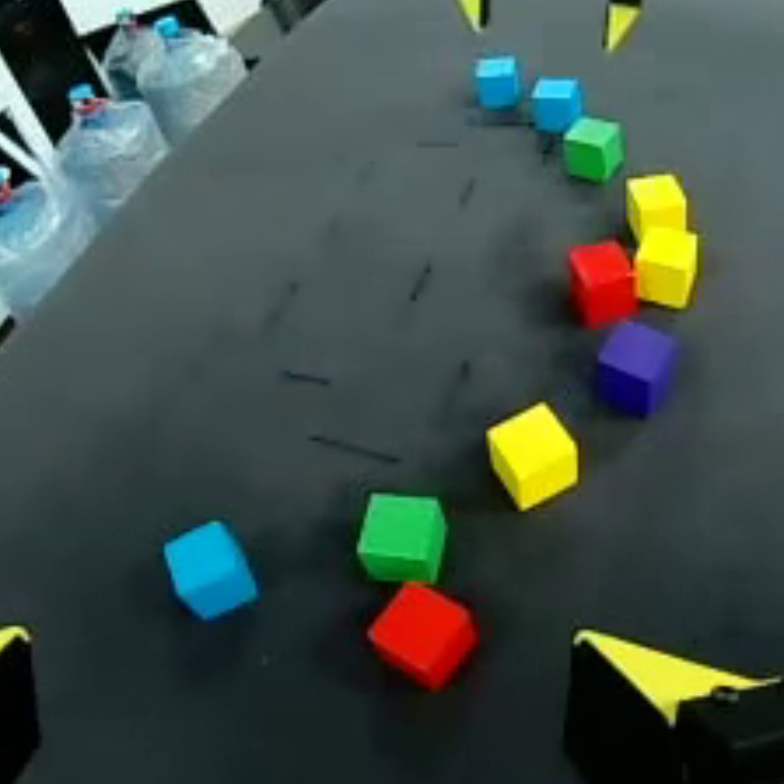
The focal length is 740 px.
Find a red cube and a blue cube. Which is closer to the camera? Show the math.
Red cube: pixel (421, 635), depth ≈ 27.1 cm
Blue cube: pixel (211, 575), depth ≈ 31.9 cm
Depths: 27.1 < 31.9
Answer: red cube
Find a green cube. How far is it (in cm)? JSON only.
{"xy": [407, 530], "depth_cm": 30.6}
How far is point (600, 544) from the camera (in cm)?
30.1
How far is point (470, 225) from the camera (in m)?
0.465
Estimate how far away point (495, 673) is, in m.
0.279
